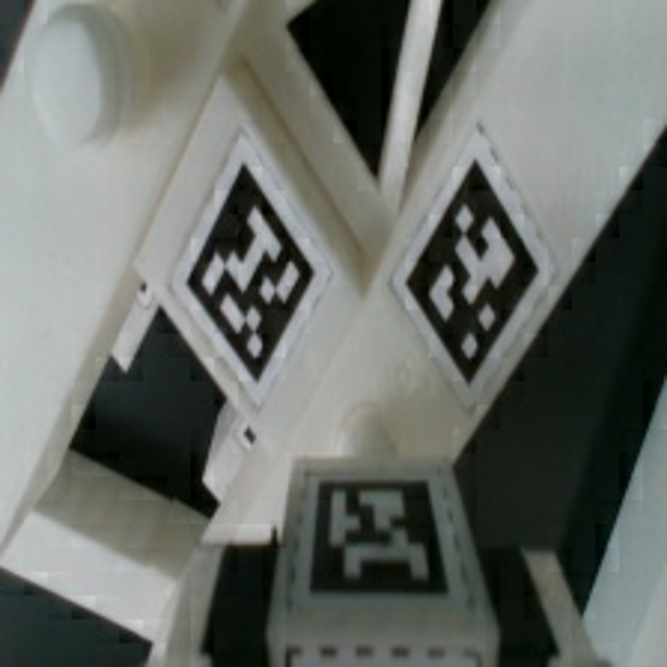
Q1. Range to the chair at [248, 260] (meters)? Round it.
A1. Roughly 0.10 meters.

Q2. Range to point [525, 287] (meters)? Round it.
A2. Roughly 0.10 meters.

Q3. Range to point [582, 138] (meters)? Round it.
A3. Roughly 0.10 meters.

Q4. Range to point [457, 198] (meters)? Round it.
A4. Roughly 0.10 meters.

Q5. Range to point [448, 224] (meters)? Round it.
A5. Roughly 0.10 meters.

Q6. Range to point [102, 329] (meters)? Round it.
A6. Roughly 0.11 meters.

